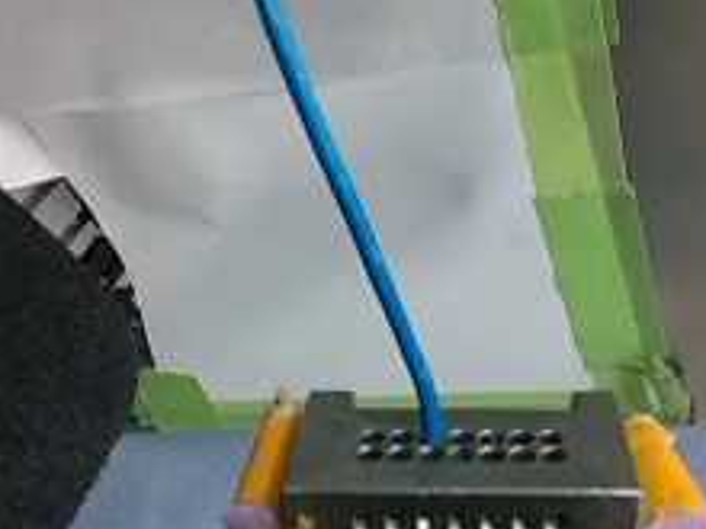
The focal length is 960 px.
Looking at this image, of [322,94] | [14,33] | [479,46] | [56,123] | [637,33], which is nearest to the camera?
[637,33]

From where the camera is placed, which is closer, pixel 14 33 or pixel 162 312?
pixel 14 33

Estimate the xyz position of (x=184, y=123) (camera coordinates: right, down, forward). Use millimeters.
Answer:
(-79, -67, 474)

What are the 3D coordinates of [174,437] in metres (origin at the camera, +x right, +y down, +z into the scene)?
(-0.122, 0.120, 0.680)

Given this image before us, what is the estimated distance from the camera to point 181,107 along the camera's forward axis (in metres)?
0.467

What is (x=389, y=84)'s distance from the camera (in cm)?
40.5

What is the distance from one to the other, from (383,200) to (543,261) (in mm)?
79

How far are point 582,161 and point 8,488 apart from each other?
0.318m

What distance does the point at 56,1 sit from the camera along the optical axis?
1.479 ft

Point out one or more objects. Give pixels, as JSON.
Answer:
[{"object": "blue cable", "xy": [328, 161]}]

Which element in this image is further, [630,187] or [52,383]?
[52,383]

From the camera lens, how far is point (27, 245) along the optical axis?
537mm

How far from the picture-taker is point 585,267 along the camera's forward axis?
431mm

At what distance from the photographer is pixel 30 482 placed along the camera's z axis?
49.9cm

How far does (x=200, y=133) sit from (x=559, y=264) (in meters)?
0.182

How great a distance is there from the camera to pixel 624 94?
36.8cm

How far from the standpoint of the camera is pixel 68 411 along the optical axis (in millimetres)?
525

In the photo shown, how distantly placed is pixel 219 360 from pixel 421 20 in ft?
0.884
